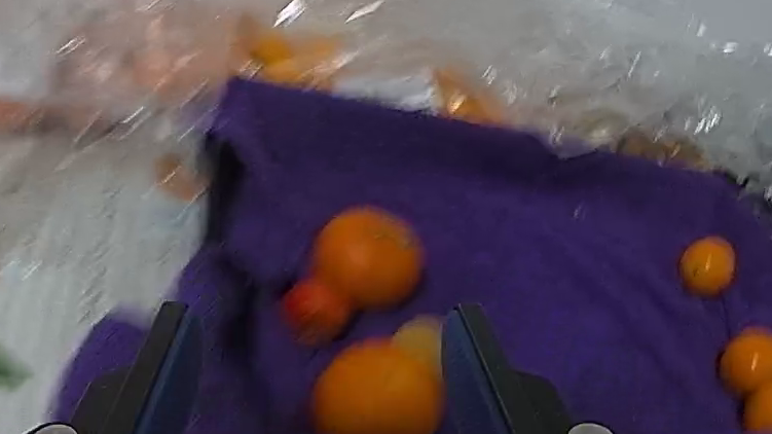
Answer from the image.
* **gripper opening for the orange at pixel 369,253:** 0.04 meters
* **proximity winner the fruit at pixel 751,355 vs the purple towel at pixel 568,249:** The fruit
